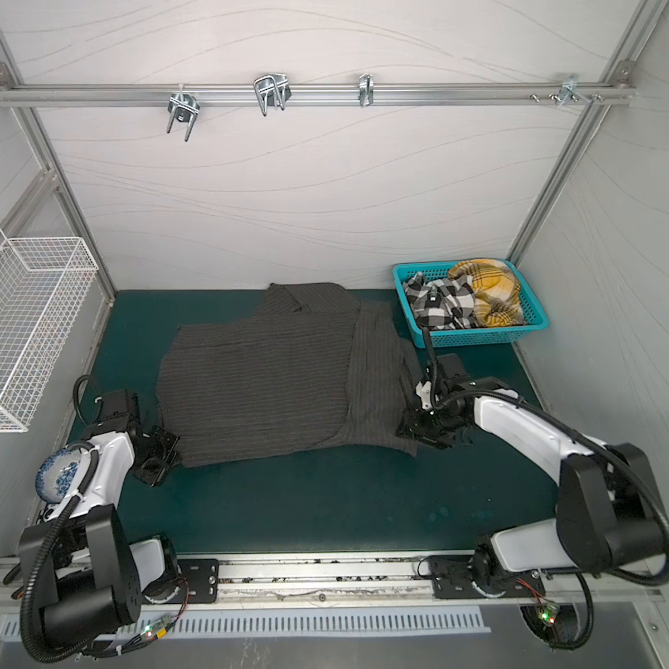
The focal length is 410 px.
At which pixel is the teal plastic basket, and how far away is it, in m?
(447, 303), 1.086 m
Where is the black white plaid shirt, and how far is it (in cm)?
(446, 304), 108.6 cm
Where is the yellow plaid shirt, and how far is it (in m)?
(498, 303), 1.088 m
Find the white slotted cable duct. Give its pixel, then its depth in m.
(303, 621), 0.717 m
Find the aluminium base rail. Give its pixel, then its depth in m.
(278, 582), 0.762 m
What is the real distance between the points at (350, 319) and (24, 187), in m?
0.851
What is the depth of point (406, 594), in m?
0.743
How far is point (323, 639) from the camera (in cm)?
70.5
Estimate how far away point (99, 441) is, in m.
0.583
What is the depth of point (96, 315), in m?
1.216
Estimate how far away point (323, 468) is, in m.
0.886
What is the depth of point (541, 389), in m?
1.085
